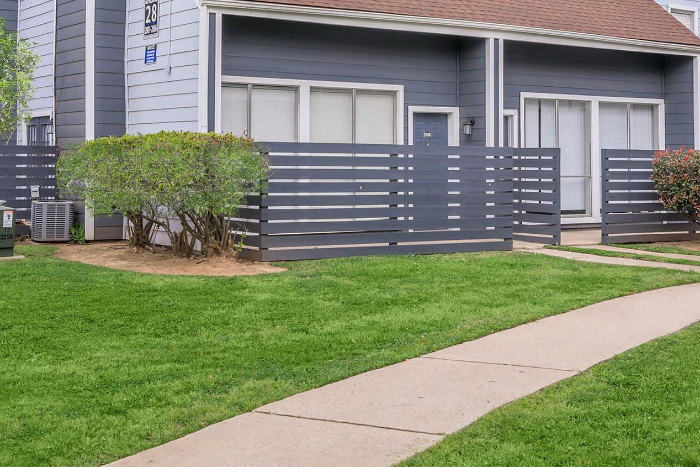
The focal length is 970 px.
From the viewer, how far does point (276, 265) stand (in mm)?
11634

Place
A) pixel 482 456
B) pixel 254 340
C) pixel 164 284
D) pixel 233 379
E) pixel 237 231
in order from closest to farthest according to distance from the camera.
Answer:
pixel 482 456
pixel 233 379
pixel 254 340
pixel 164 284
pixel 237 231

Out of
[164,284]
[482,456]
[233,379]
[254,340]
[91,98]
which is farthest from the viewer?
[91,98]

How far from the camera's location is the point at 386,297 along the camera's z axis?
9385 mm

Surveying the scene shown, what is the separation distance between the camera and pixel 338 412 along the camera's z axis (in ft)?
18.5

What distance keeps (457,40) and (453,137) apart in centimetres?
169

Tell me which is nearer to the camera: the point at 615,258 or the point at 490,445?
the point at 490,445

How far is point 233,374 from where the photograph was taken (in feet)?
21.5

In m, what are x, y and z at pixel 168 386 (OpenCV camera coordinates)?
(-1.13, 0.95, 6.28)

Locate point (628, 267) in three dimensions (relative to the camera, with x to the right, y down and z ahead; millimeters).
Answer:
(3346, 415, 11519)

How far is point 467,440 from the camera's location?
495cm

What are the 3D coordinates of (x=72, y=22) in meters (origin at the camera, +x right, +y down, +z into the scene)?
(-4.37, -3.32, 15.39)

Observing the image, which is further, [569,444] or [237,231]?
[237,231]

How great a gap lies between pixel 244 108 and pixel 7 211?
409 centimetres

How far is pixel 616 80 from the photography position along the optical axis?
18.3 m

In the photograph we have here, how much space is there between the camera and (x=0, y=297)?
366 inches

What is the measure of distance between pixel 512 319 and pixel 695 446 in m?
3.62

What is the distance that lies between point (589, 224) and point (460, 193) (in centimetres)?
491

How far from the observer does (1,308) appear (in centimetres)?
881

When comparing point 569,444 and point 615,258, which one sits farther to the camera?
point 615,258

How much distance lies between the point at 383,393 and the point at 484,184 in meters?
7.86

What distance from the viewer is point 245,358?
700 centimetres

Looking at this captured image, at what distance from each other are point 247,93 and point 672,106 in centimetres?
889
